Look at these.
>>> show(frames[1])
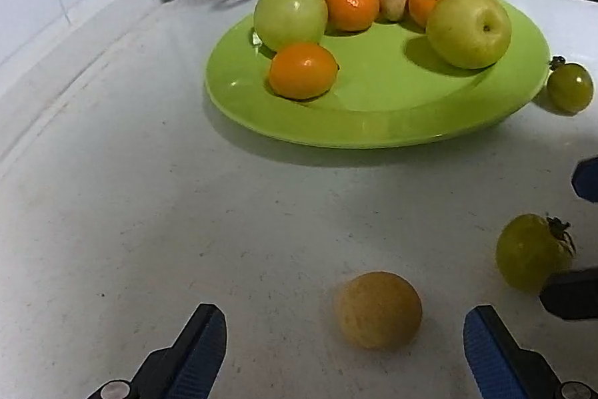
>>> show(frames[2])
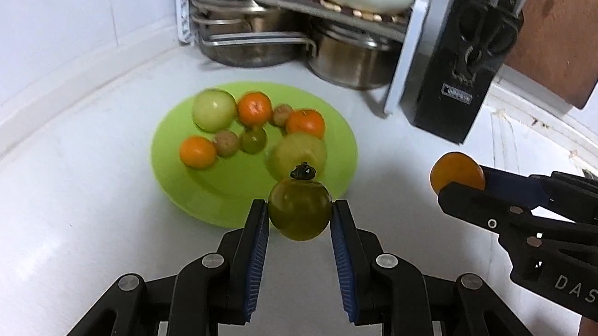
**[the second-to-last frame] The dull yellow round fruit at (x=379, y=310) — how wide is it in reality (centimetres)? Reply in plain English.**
I'd say 3.0 centimetres.

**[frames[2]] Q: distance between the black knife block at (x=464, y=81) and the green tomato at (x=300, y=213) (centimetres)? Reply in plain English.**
Best guess: 31.4 centimetres.

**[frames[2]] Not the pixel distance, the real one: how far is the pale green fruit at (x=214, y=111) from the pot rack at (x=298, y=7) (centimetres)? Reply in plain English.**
17.3 centimetres or so.

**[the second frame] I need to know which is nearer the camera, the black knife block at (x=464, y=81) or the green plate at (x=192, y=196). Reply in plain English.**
Pretty sure it's the green plate.

